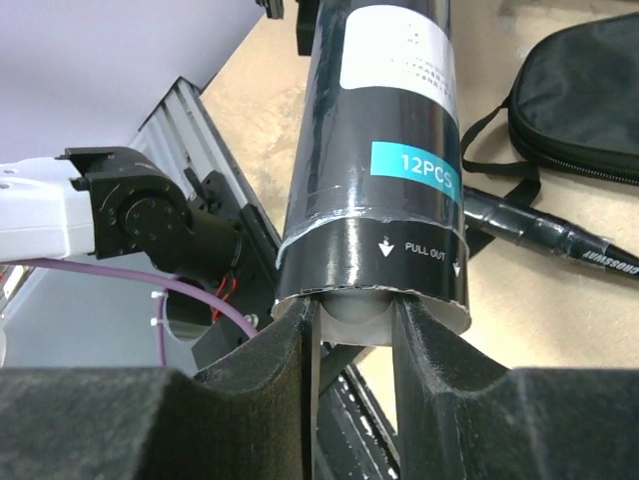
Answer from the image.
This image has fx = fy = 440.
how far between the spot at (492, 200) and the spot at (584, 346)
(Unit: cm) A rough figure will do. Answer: Just about 10cm.
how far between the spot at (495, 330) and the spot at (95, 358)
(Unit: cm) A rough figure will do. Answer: Just about 47cm.
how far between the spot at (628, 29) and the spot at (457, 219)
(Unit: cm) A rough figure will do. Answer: Just about 22cm.
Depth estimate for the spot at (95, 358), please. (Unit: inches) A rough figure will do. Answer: Close to 21in.
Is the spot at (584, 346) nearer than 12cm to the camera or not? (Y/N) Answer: N.
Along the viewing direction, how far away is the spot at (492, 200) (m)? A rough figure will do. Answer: 0.27m, roughly.
